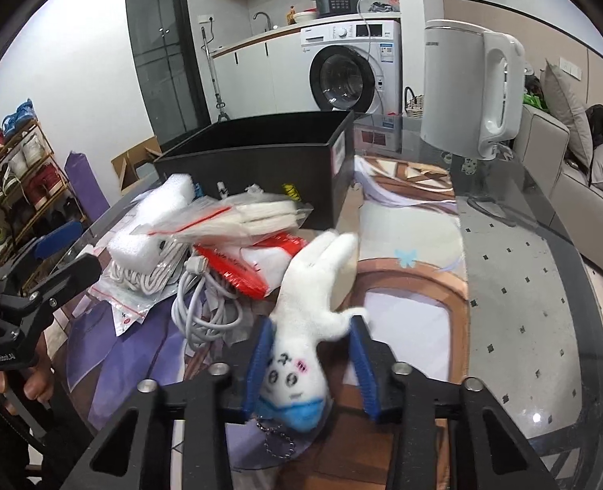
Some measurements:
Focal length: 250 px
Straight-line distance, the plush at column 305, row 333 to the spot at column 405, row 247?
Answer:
0.110 m.
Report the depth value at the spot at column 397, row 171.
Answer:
0.267 m.
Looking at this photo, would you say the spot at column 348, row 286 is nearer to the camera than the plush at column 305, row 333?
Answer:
No.
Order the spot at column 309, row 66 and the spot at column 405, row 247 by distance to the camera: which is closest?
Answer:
The spot at column 405, row 247.
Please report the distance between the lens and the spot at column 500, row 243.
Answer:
0.729 m.
